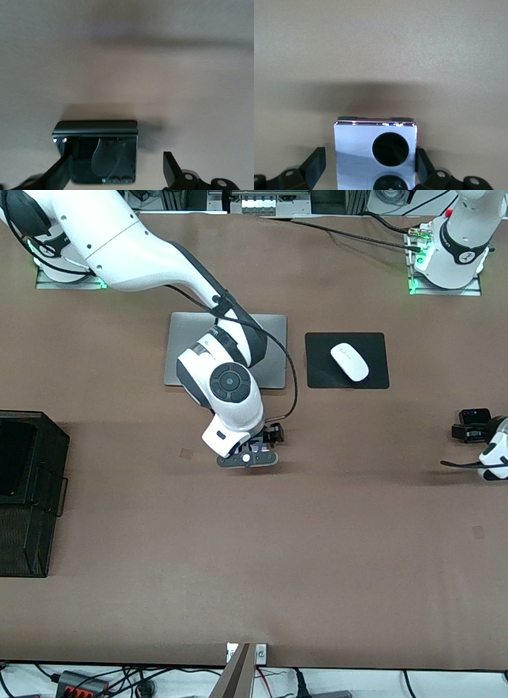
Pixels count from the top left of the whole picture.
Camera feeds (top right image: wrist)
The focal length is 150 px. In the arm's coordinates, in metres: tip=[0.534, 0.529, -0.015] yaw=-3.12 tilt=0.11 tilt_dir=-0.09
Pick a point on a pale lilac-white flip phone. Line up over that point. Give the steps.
Pale lilac-white flip phone: at (357, 158)
Spot straight below the gripper: (371, 151)
Gap right in the image ~ -0.009 m
Gap up in the image ~ 0.004 m
Image right, in the arm's axes = (cos(yaw), sin(yaw)) = (cos(-3.12), sin(-3.12)) = (-1.000, -0.022)
Image up, in the arm's axes = (-sin(yaw), cos(yaw)) = (0.022, -1.000)
Move = gap right * image right + gap up * image up = -0.009 * (-1.000, -0.022) + 0.004 * (0.022, -1.000) = (0.009, -0.004) m
New position = tip + move = (0.534, 0.529) + (0.009, -0.004) = (0.543, 0.525) m
Length of the move = sqrt(0.009**2 + (-0.004)**2) = 0.010 m
Lined up to begin with (within 0.02 m)? 0.010 < 0.02, so yes
